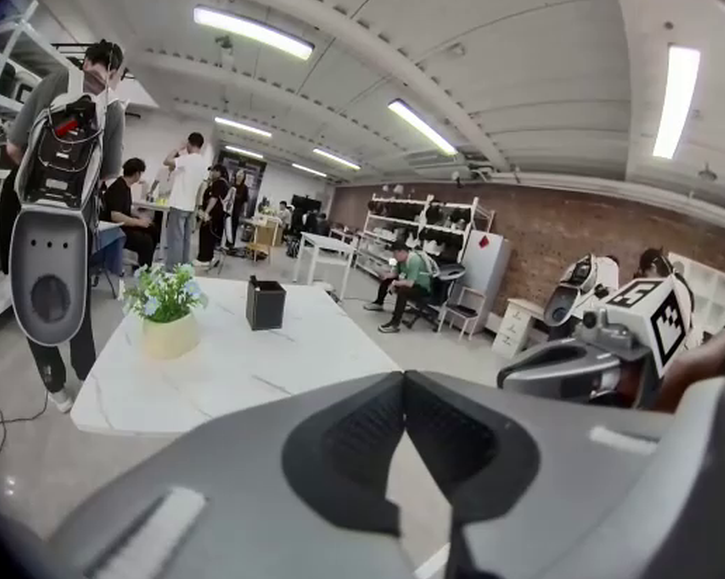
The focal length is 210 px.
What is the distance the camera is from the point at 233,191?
2983mm

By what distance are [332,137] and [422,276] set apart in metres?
3.813

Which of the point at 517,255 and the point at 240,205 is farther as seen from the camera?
the point at 240,205

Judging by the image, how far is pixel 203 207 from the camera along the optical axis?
9.168 feet

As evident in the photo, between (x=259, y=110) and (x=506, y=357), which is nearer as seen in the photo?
(x=506, y=357)

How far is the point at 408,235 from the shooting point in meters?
4.037

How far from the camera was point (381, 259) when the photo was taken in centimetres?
475.9

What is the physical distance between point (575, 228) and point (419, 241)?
101.68 inches

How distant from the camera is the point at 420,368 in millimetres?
1924

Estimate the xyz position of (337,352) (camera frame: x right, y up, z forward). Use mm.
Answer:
(-71, -175, 593)

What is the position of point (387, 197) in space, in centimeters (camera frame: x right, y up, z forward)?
(59.3, 237.2, 512.2)

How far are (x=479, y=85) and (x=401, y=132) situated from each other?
1907 mm

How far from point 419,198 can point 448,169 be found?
1.157 meters

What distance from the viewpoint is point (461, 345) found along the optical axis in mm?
2539

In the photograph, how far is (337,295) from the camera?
3.321 metres

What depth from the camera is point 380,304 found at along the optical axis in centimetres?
312.9

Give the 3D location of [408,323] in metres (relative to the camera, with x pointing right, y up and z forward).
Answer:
(0.597, -0.464, 2.760)

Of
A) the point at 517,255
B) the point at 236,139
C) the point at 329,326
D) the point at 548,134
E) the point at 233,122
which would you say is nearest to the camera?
the point at 329,326

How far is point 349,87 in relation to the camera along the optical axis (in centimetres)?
222.4

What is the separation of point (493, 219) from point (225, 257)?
15.623ft

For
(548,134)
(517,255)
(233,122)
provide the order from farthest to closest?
(233,122)
(517,255)
(548,134)

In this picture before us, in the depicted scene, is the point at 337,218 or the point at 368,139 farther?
the point at 337,218

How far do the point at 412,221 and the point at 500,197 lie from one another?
5.723 ft
